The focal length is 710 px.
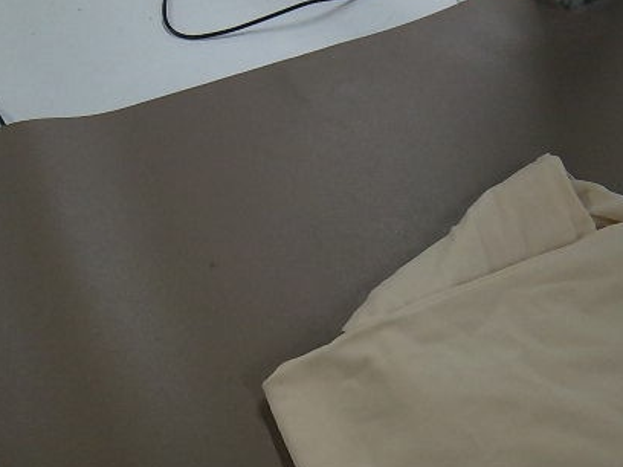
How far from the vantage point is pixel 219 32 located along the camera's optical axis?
0.590 m

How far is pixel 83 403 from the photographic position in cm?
29.0

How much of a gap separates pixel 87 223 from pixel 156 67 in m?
0.254

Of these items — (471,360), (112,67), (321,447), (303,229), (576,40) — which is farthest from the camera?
(112,67)

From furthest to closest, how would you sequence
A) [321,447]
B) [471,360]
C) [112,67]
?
[112,67] > [471,360] > [321,447]

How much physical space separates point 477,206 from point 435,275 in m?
0.042

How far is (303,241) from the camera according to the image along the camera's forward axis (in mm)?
340

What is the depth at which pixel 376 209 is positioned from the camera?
35.3 centimetres

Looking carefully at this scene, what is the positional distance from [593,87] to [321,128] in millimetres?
150

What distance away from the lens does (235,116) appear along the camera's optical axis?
1.270 feet

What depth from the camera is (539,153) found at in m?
0.376

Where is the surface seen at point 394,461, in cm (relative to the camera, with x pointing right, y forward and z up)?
(3.3, 27.9, -9.1)

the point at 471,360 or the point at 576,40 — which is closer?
the point at 471,360

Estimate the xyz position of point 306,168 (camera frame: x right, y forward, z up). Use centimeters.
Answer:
(-0.3, 36.7, 3.3)

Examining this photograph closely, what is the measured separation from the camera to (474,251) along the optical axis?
0.334m

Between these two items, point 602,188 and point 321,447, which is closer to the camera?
point 321,447

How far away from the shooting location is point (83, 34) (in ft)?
1.921

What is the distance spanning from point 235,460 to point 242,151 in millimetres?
164

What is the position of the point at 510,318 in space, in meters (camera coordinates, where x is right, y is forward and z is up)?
(0.088, 0.319, -0.038)

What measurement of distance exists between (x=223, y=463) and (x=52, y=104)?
36.2cm

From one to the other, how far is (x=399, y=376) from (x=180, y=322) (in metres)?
0.099

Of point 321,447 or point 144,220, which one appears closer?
point 321,447

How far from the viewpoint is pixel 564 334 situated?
12.38 inches
